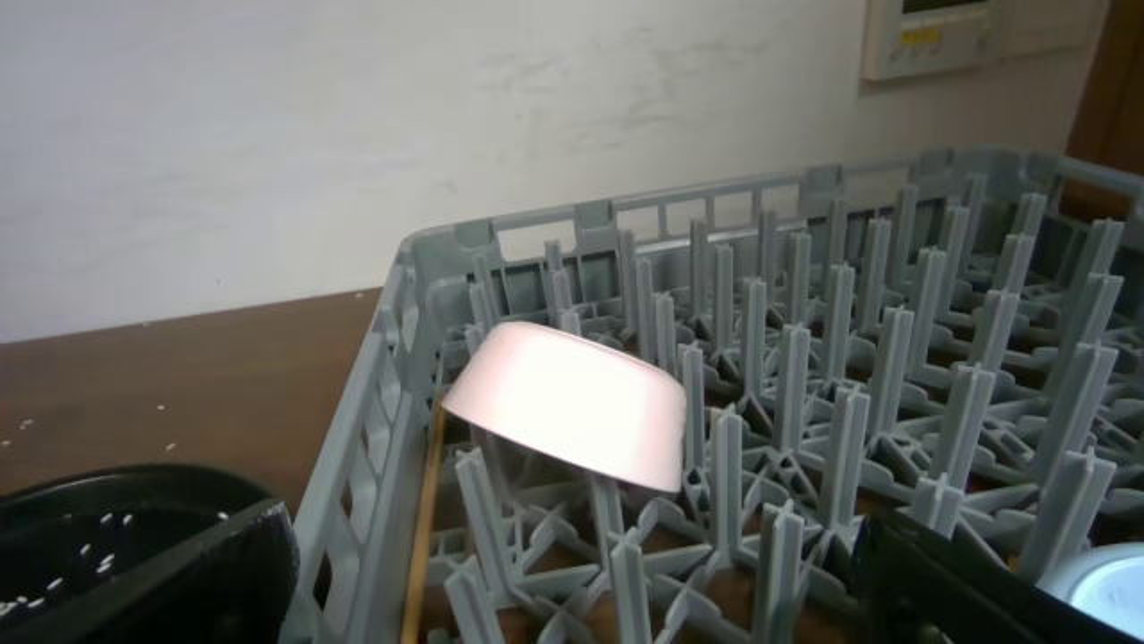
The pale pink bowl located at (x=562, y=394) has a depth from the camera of 24 cm.
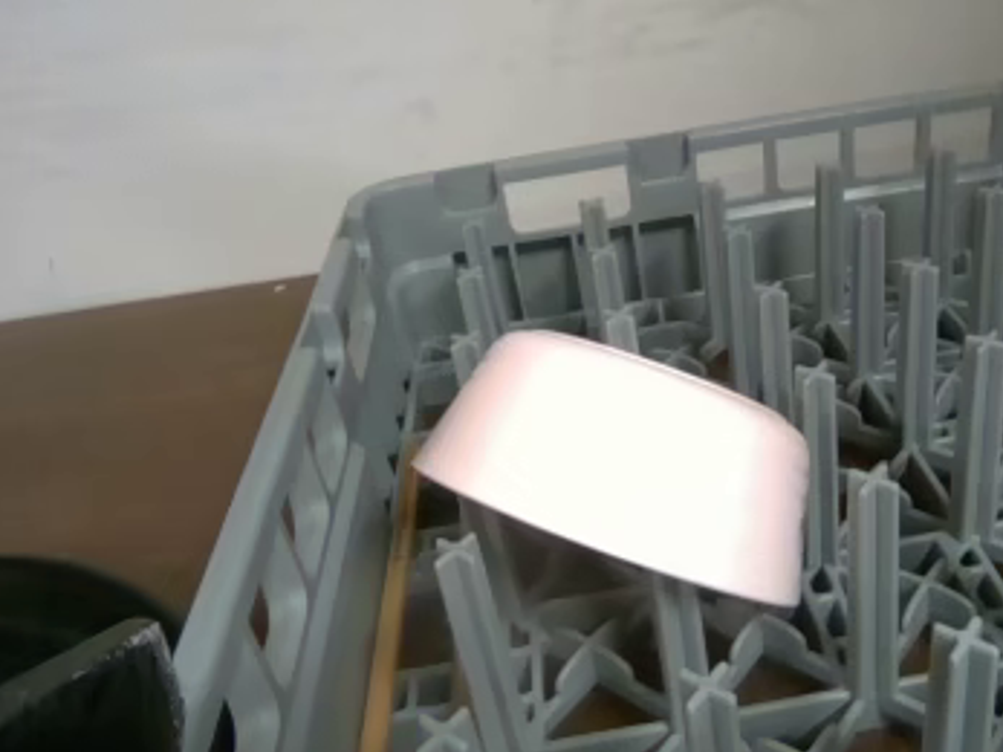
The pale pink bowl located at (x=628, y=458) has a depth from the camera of 23 cm.
